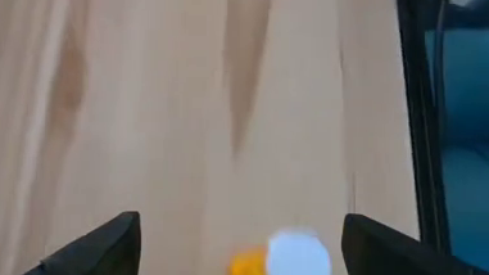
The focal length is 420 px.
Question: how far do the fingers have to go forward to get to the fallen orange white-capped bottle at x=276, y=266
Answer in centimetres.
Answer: Approx. 4.5 cm

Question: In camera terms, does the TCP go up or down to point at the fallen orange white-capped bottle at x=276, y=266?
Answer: Down

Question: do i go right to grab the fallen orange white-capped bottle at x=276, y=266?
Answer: Yep

